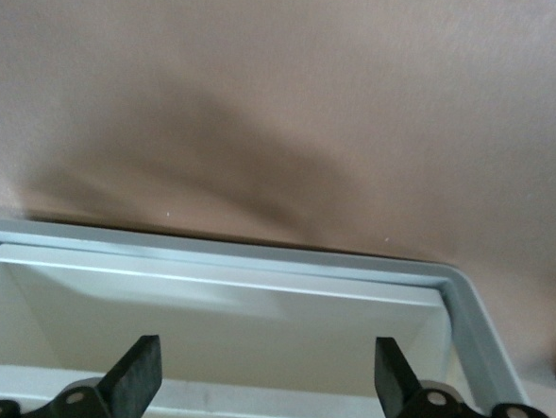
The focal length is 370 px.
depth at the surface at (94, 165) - 19.4 cm
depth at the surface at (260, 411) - 14.4 cm
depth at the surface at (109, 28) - 15.2 cm
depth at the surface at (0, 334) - 20.3 cm
